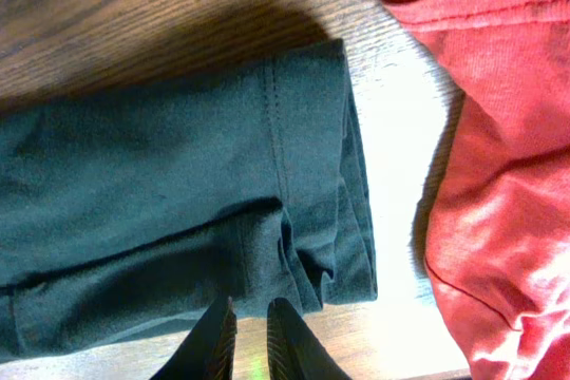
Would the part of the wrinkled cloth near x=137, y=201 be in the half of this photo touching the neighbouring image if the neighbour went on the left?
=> yes
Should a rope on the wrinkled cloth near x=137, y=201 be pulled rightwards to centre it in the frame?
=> yes
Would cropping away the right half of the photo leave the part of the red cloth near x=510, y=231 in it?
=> no
